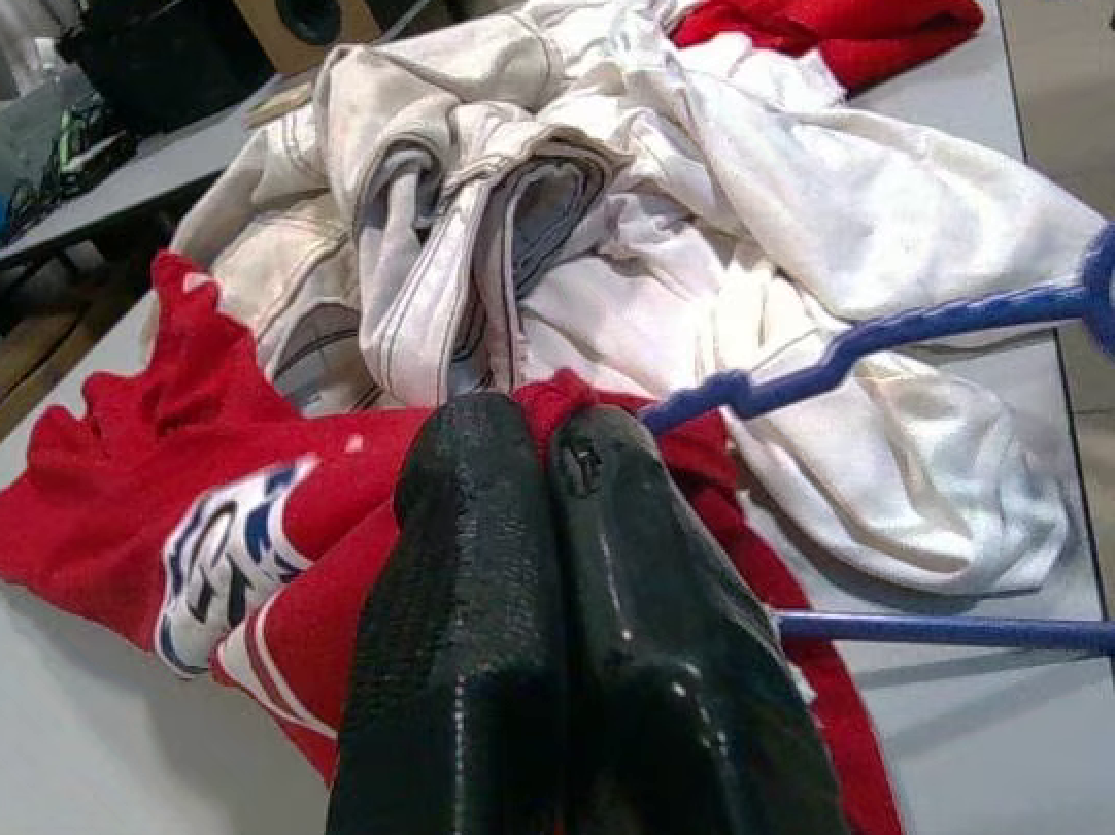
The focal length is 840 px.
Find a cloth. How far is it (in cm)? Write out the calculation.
Position in the image: (874, 17)
Edges: (675, 39), (981, 13)
Size in pixels = √((981 - 675)² + (39 - 13)²) = 307 px
Actual size ≈ 17.1 cm
Distance from the camera = focal length · actual size / size in pixels = 840 · 17.1 / 307 = 46.8 cm
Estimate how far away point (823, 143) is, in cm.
34.4
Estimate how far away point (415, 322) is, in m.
0.322
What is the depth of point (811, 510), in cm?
24.7
